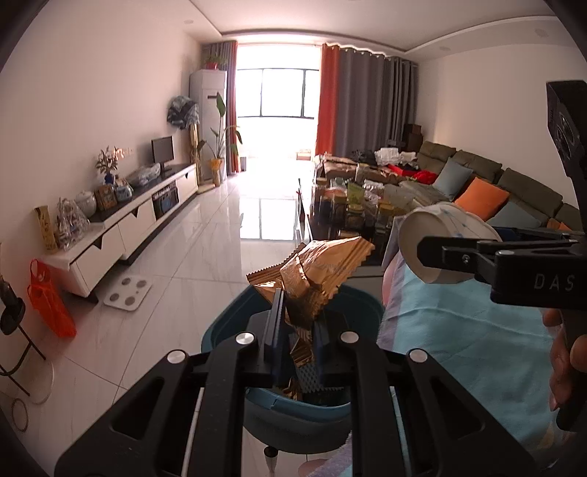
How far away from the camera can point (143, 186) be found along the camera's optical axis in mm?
1620

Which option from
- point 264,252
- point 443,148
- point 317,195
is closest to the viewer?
point 317,195

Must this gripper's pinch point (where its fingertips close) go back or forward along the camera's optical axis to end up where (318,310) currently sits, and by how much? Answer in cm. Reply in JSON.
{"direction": "back", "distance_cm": 3.8}

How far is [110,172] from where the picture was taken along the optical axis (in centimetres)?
129.0

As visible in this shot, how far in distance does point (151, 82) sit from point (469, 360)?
2.86m

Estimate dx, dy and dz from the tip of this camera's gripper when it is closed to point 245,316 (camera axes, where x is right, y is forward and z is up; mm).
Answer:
(-64, 140, -66)

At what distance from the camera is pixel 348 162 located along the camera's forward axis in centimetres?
263.3

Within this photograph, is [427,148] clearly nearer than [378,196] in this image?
No

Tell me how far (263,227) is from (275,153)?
2.50m

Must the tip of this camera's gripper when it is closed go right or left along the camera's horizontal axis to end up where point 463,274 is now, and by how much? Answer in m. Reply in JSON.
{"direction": "right", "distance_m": 0.102}

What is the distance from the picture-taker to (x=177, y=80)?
212.8cm

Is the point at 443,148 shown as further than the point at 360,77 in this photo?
No

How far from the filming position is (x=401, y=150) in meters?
3.10

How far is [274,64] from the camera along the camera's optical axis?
9.951 ft

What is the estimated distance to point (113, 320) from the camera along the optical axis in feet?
2.82

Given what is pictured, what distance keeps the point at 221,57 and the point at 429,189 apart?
3.38 meters

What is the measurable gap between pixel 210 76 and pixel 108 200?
7.672 feet

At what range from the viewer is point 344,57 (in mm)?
2649

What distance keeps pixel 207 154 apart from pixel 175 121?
27.70 inches

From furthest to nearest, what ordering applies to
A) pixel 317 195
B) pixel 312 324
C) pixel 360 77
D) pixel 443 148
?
pixel 360 77, pixel 443 148, pixel 317 195, pixel 312 324

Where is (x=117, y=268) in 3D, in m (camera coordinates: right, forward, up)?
(-1.306, 1.253, -0.227)

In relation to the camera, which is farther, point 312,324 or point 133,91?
point 133,91

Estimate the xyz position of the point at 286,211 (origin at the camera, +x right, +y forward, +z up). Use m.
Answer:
(-0.098, 2.322, 0.263)

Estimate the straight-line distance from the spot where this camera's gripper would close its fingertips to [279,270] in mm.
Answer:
20

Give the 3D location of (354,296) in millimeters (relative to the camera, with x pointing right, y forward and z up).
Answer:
(81, 299, -83)

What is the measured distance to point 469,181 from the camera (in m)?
1.63

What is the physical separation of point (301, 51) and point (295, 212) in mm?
2938
